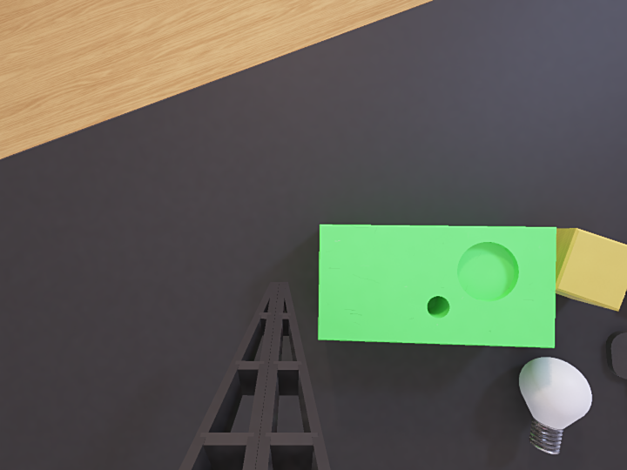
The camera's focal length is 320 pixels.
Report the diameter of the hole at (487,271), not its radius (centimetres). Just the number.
2.8
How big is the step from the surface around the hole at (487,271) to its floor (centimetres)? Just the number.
0.4
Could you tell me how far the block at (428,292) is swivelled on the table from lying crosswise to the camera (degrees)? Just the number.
1
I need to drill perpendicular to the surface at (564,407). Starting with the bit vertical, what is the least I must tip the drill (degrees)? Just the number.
19
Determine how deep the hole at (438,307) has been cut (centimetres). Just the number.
1.9
